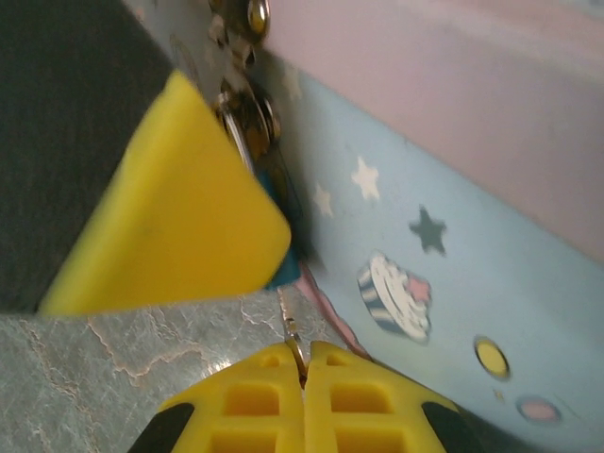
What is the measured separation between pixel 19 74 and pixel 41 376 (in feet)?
0.87

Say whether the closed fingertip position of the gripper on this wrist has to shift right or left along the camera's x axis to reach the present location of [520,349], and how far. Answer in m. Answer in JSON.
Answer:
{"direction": "right", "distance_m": 0.027}

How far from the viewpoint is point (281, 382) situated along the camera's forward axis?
0.234ft

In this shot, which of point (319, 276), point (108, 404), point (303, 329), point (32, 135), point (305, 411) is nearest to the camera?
point (32, 135)

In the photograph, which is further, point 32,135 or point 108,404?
point 108,404

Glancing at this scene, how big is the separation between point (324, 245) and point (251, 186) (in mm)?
22

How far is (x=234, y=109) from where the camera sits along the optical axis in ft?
0.24

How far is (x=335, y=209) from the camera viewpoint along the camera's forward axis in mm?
66

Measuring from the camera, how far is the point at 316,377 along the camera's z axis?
73 mm

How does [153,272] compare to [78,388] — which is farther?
[78,388]

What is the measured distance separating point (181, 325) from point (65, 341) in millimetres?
93

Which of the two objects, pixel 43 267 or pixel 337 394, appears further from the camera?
pixel 337 394

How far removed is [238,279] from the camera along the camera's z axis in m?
0.07

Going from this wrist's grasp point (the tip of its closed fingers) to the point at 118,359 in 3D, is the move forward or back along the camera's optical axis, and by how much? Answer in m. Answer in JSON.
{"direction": "forward", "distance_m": 0.122}

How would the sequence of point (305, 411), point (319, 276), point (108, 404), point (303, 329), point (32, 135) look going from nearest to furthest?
point (32, 135), point (305, 411), point (319, 276), point (303, 329), point (108, 404)

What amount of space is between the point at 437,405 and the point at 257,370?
3.5cm

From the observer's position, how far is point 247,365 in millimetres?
79

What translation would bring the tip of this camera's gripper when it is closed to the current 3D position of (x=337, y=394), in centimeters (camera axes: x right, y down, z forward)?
(0.6, -0.2, -2.3)

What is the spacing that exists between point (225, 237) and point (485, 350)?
4.2 centimetres

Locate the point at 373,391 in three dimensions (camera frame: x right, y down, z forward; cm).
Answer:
(1.3, 3.3, 7.2)

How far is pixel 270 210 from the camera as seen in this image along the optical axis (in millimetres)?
67

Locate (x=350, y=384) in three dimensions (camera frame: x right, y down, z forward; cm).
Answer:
(0.9, 3.1, 7.1)

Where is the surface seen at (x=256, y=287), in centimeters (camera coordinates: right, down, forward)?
(-1.0, 1.3, 7.4)

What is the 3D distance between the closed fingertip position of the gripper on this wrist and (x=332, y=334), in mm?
83

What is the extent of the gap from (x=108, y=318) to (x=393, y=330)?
21.9 cm

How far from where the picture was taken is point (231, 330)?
0.637 ft

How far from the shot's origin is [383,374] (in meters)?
0.07
